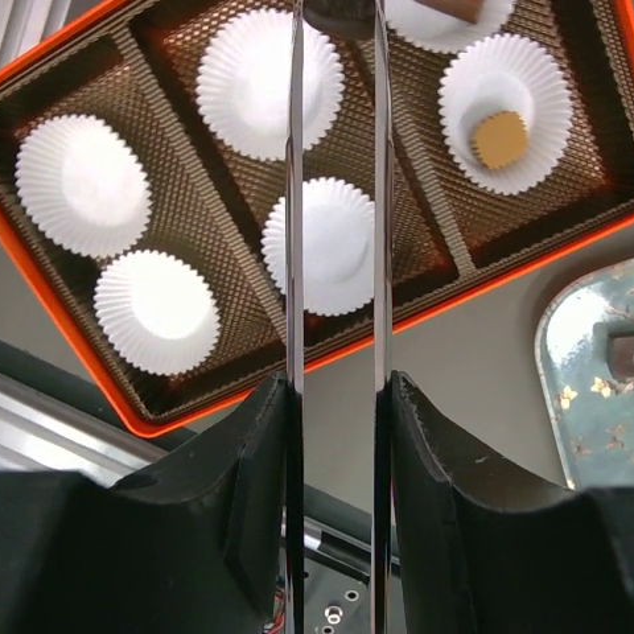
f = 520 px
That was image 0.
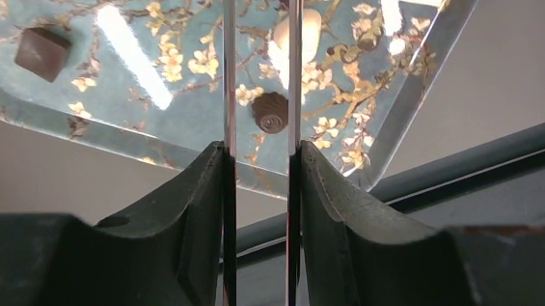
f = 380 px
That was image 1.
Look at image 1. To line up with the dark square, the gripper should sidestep left.
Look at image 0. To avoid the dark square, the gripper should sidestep left.
